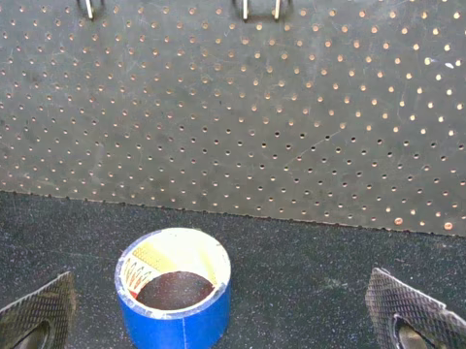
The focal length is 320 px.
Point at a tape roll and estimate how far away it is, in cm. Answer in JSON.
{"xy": [175, 250], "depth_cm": 27.9}
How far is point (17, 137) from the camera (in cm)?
38.8
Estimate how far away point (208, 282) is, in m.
0.286
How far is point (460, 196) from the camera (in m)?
0.322
